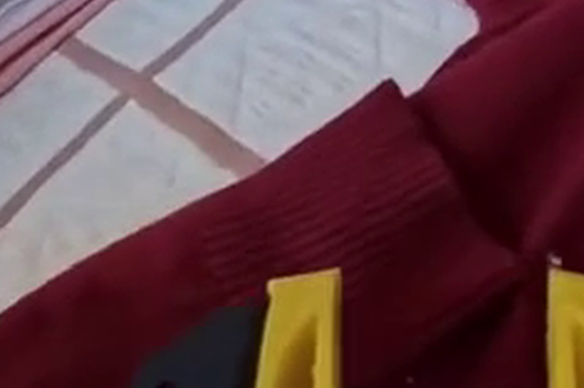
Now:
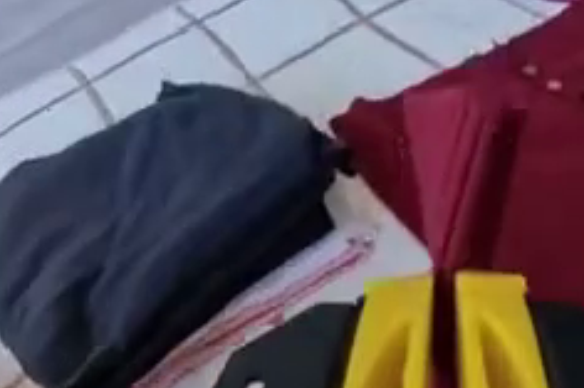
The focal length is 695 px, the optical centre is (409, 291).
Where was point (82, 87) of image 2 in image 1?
out of view
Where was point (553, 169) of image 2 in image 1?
out of view
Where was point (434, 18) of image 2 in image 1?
out of view
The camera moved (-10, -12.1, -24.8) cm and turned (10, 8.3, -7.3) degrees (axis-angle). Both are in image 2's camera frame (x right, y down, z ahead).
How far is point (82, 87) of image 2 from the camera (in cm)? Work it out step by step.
Match in image 1: out of view, so can't triangulate
Depth by eye ≈ 77.9 cm
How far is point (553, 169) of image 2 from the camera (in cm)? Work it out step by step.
Match in image 1: out of view, so can't triangulate
Depth by eye ≈ 63.5 cm
